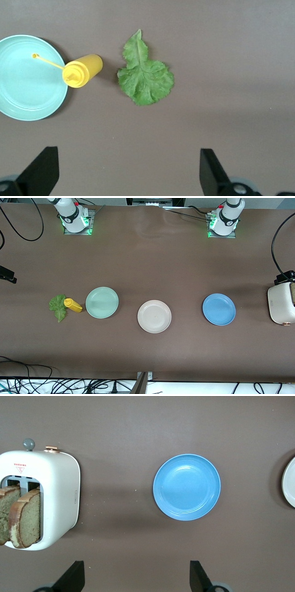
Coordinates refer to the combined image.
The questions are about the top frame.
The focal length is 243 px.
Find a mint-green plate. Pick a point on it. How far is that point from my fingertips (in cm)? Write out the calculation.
Where the fingertips would meet: at (130, 153), depth ≈ 16.4 cm
Mint-green plate: at (21, 84), depth ≈ 56.2 cm
Ahead = object depth − fingertip depth = 56.2 − 16.4 = 39.8 cm
Right of the fingertips ≈ -28.4 cm
Down from the fingertips ≈ -1.6 cm
Straight-line distance = √(ahead² + right² + down²) = √(39.8² + (-28.4)² + (-1.6)²) = 48.9 cm
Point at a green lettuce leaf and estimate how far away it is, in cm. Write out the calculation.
Pixel: (145, 75)
Opposite edges: (123, 49), (160, 99)
Apparent size = √((160 − 123)² + (99 − 49)²) = 62 px
Actual size ≈ 14.6 cm
Distance = focal length × actual size / apparent size = 243 × 14.6 / 62 = 57.2 cm
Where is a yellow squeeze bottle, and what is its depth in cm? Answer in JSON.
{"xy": [82, 71], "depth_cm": 41.0}
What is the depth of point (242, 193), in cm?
10.1
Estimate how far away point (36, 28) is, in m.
0.553
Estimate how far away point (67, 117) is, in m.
0.579
